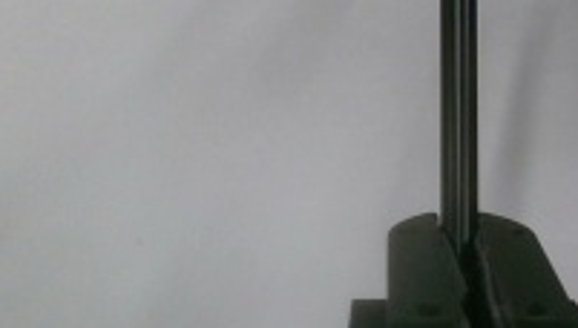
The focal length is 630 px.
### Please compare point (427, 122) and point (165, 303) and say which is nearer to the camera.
point (165, 303)

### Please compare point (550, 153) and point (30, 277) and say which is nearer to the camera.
point (30, 277)

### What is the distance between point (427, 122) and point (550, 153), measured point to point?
~59 millimetres

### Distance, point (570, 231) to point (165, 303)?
~161 millimetres

